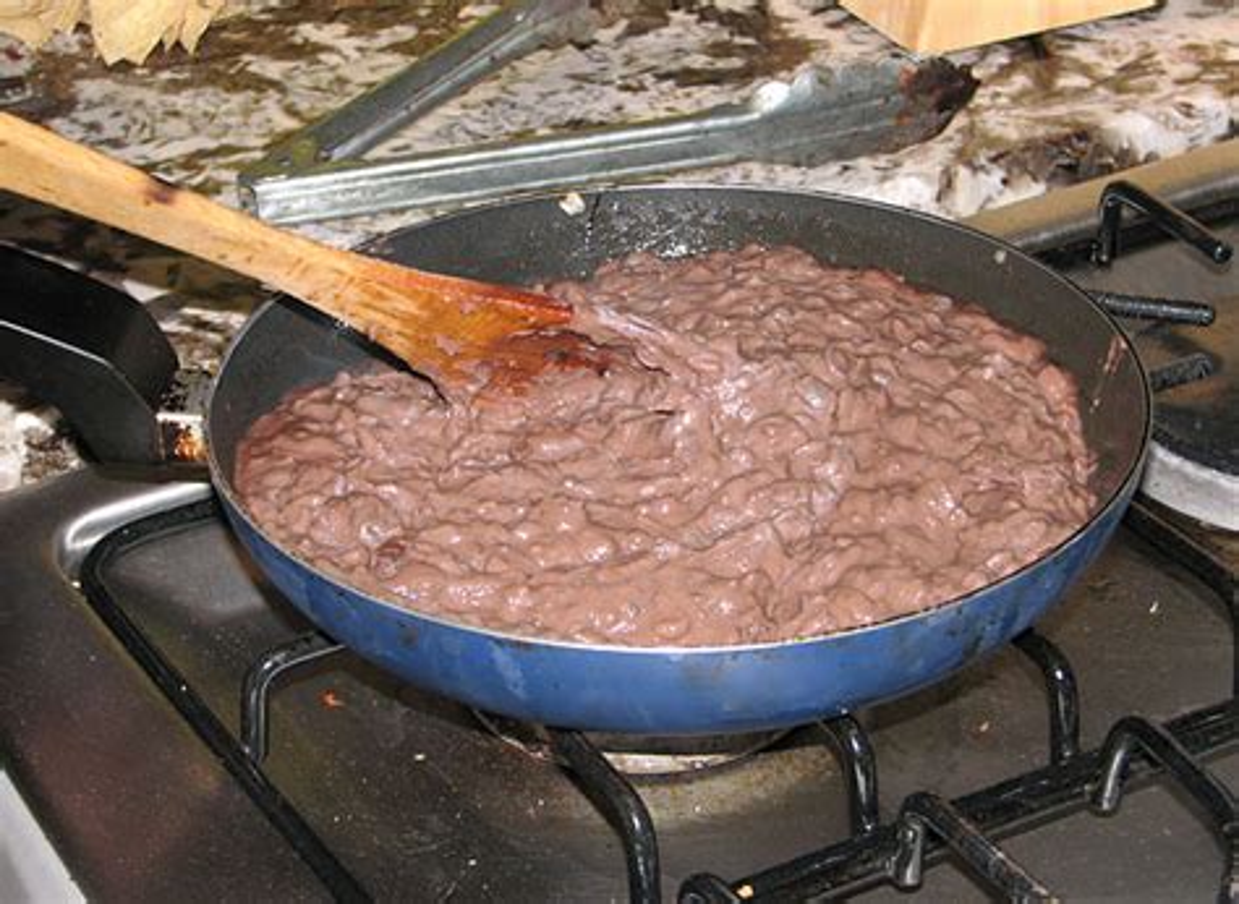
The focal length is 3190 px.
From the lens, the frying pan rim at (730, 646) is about 33.5 in away.
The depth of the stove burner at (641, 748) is 38.5 in.
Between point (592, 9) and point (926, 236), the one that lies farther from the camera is point (592, 9).
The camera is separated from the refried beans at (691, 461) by 37.7 in.
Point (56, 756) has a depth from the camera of 37.4 in.
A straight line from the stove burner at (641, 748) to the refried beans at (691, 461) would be 3.6 in long.
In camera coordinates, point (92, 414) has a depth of 38.0 in.
